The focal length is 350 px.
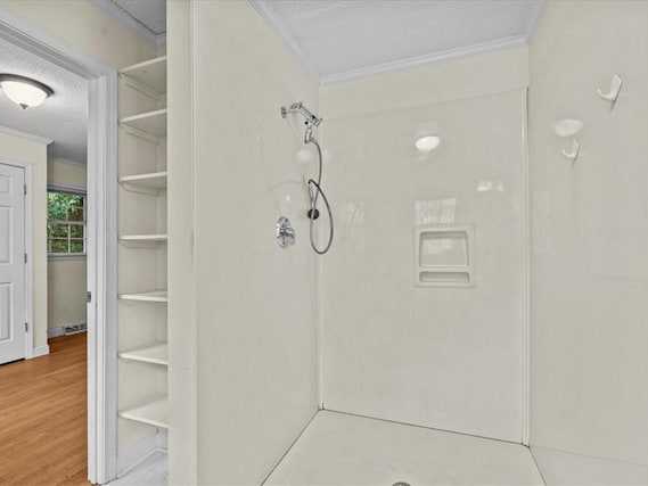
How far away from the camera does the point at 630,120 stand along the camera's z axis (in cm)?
93

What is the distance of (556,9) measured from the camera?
58.1 inches

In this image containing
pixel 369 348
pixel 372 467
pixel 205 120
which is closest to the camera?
pixel 205 120

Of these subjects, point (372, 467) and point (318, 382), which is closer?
point (372, 467)

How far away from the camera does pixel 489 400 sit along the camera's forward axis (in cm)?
200

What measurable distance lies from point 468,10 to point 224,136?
52.9 inches

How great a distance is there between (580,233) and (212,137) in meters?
1.36

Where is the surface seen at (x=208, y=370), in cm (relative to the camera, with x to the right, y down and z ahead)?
(-42, 47, 130)

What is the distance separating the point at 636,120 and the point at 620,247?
0.33 metres

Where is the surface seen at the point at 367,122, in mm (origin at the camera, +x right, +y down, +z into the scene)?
(272, -764, 2247)

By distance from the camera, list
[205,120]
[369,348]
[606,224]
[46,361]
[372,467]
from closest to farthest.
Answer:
[606,224]
[205,120]
[372,467]
[369,348]
[46,361]

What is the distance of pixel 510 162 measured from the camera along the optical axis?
1.95 meters

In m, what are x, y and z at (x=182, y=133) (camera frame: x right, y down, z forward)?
(-0.51, -0.39, 1.26)

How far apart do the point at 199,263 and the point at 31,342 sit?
12.1 feet

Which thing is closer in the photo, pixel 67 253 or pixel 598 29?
pixel 598 29

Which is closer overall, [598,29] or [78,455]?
[598,29]

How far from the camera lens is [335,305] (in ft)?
7.71

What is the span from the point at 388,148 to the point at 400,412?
1.63 m

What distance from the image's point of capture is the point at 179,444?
1.26 metres

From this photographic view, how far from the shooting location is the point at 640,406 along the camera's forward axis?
35.1 inches

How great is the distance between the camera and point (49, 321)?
4.37 metres

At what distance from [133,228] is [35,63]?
152 cm

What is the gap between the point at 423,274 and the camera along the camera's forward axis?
2.14 meters
